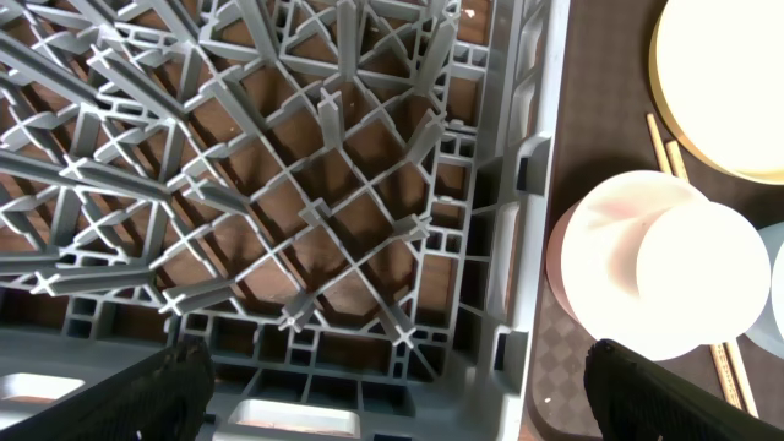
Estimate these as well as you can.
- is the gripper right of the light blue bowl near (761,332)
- no
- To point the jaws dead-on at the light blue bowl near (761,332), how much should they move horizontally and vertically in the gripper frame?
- 257 mm to the right and 120 mm down.
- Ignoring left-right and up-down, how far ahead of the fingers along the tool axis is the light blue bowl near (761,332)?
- 144 mm.
